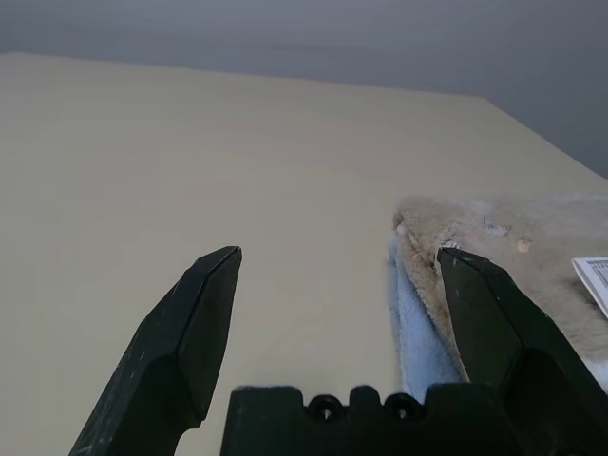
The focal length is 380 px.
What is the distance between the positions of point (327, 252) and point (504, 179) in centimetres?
31.6

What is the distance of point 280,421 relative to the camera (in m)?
0.061

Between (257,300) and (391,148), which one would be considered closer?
(257,300)

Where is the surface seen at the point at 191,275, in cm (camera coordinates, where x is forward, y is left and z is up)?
(10.1, 2.9, -1.2)

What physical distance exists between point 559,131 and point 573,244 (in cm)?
119.1

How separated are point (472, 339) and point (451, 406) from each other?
0.144ft

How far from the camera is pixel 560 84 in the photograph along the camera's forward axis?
1.016 m

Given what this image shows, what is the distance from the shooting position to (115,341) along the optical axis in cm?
21.1

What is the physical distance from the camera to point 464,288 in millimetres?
109

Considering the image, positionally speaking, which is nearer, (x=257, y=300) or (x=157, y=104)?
(x=257, y=300)

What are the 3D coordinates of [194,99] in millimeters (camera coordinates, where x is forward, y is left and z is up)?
(699, 200, 244)

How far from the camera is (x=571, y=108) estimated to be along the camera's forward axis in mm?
1057

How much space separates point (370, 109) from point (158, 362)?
75.2 centimetres

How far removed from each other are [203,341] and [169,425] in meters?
0.020

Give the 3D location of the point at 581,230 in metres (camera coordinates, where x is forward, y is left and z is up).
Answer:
(0.172, -0.129, 0.000)

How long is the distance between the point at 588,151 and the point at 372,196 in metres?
1.152

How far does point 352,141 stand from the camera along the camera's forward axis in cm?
56.7

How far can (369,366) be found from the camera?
215 mm

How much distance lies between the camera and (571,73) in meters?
1.002

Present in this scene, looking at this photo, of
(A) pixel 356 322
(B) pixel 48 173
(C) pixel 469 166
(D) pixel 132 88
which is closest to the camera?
(A) pixel 356 322

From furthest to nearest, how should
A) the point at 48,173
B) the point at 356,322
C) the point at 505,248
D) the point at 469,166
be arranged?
1. the point at 469,166
2. the point at 48,173
3. the point at 356,322
4. the point at 505,248

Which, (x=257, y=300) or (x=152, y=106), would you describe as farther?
(x=152, y=106)

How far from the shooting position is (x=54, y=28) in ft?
2.784
